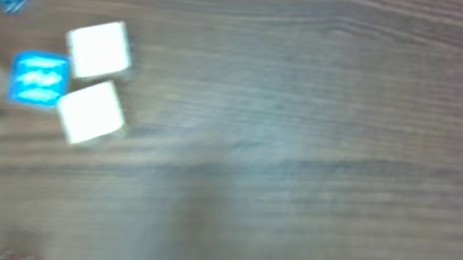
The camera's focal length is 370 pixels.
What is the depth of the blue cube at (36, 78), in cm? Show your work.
Actual span ~ 3.5 cm
Edge pixels: (12, 75), (67, 83)
Apparent span = sqrt((67 - 12)**2 + (83 - 75)**2) = 56 px
Distance = focal length * actual span / apparent span = 370 * 3.5 / 56 = 23.1 cm
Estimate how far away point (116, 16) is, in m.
0.253
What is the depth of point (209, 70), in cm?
25.1
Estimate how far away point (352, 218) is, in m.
0.248
